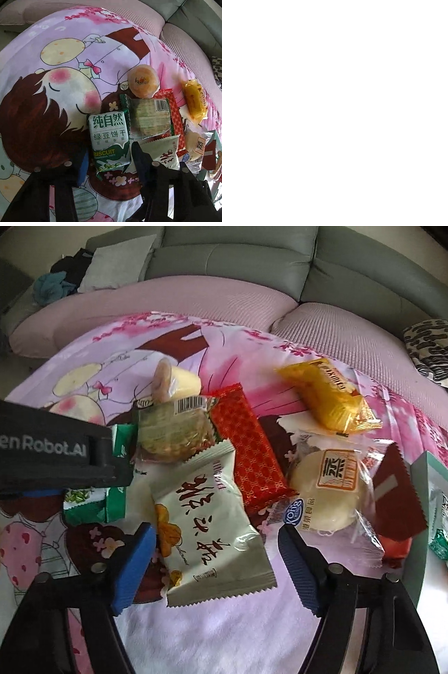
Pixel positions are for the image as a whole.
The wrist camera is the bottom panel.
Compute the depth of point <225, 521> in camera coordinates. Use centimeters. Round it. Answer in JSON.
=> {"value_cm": 11}
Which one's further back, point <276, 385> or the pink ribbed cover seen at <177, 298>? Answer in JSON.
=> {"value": "pink ribbed cover seen at <177, 298>"}
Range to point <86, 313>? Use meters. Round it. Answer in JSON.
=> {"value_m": 0.48}
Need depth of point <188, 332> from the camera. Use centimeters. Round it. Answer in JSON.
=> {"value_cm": 28}
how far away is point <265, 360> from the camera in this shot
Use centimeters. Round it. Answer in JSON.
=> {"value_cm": 25}
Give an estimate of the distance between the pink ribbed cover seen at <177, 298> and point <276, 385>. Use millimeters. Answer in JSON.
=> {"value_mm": 444}
